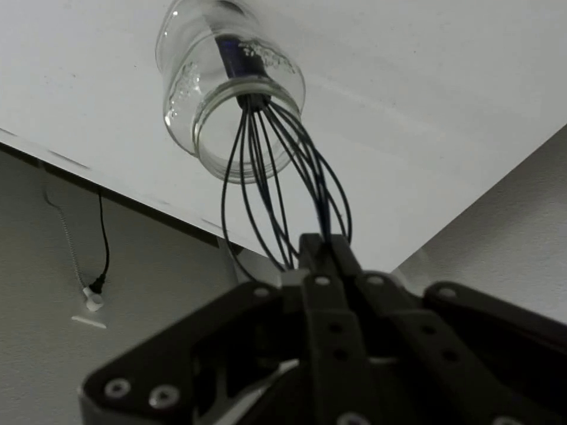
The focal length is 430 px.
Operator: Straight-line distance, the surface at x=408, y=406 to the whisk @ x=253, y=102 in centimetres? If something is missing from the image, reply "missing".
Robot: 18.4 cm
